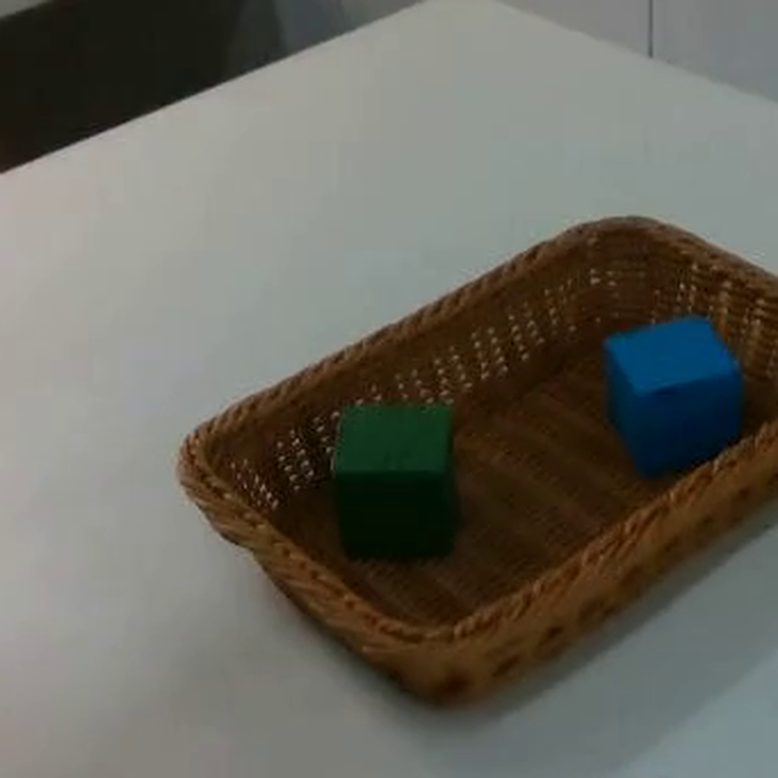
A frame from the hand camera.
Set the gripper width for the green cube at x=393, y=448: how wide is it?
0.051m
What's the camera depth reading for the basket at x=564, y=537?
About 0.630m.
